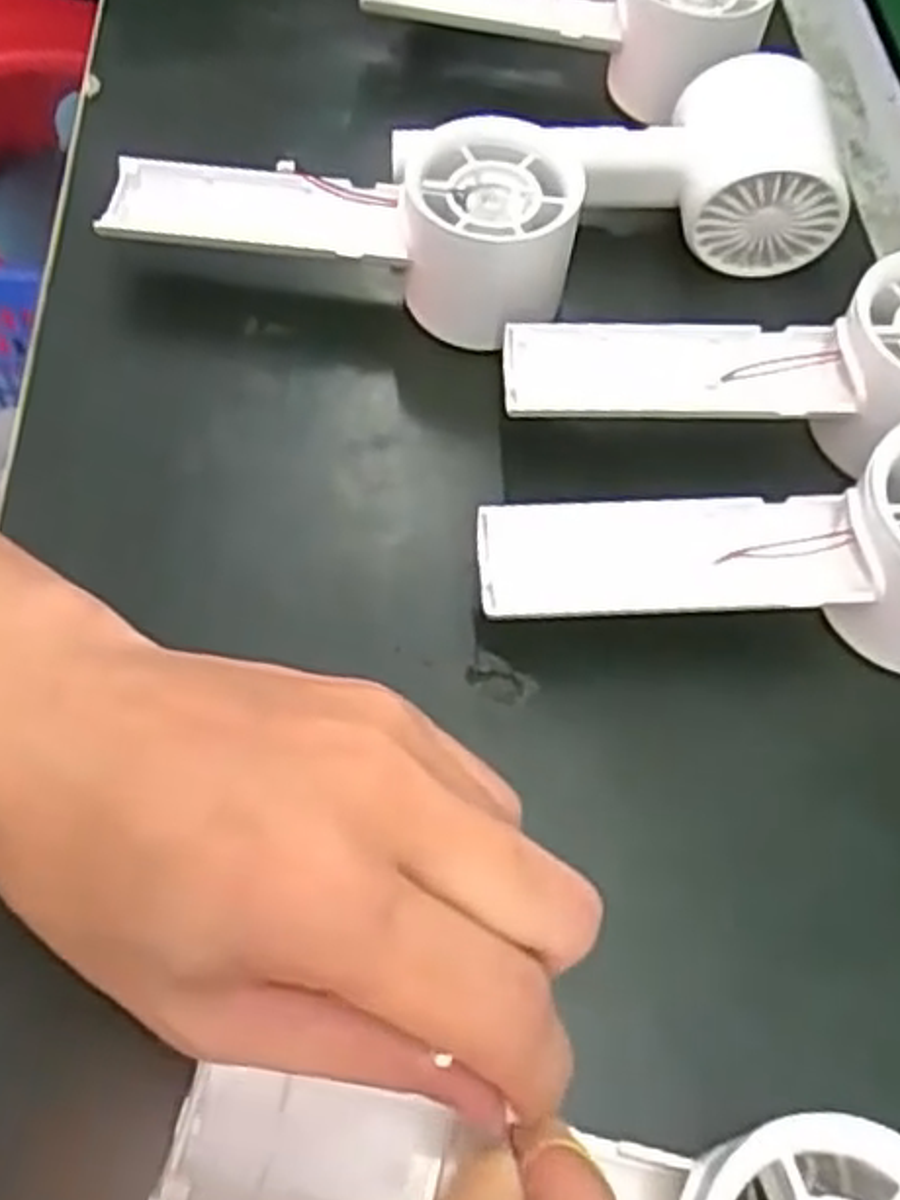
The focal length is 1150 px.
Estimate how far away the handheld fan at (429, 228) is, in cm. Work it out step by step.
Edge pixels: (120, 161), (561, 304)
Actual size ≈ 15.9 cm
Apparent size = √((561 - 120)² + (304 - 161)²) = 464 px
Depth = focal length × actual size / apparent size = 1150 × 15.9 / 464 = 39.4 cm
